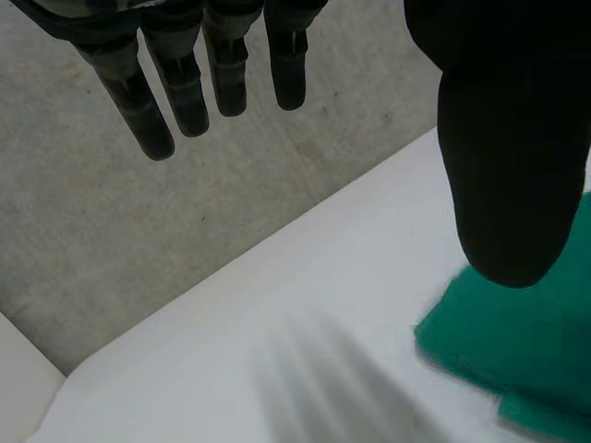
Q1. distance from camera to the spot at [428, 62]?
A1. The spot at [428, 62] is at a depth of 75.3 cm.

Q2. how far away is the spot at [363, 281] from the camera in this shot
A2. In camera coordinates, the spot at [363, 281] has a depth of 38.7 cm.

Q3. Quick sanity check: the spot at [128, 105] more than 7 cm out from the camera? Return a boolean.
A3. True

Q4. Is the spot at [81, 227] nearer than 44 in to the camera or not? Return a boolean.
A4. True

